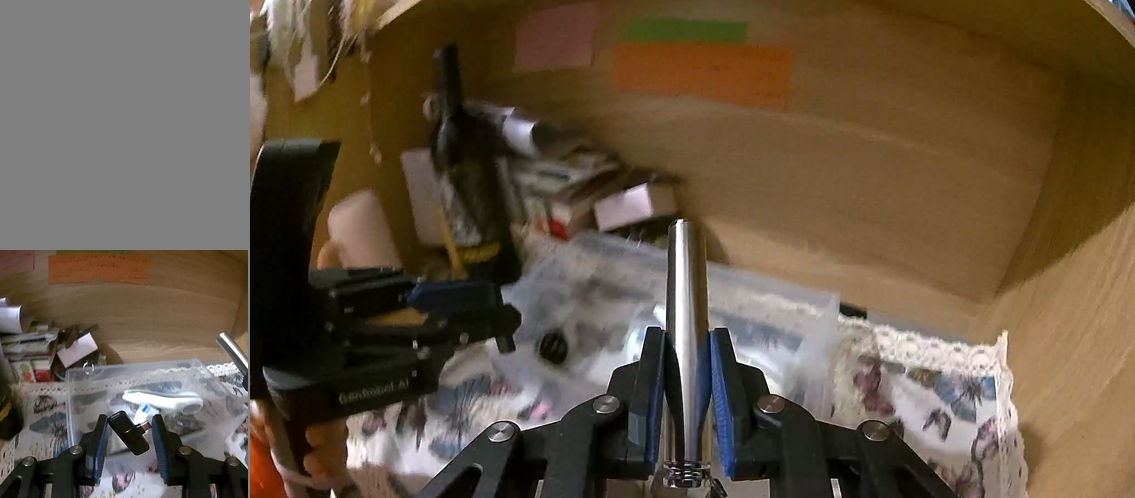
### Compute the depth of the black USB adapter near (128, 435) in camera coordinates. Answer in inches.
4.8 inches

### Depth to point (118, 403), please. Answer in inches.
11.8 inches

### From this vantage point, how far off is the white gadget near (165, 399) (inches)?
10.7 inches

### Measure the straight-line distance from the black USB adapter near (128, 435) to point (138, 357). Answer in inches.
12.4 inches

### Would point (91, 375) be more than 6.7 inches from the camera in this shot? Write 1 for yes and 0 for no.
1

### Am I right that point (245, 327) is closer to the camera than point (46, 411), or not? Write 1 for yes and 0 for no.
0

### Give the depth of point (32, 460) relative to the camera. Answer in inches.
2.6 inches

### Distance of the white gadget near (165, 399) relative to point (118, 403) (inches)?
3.4 inches

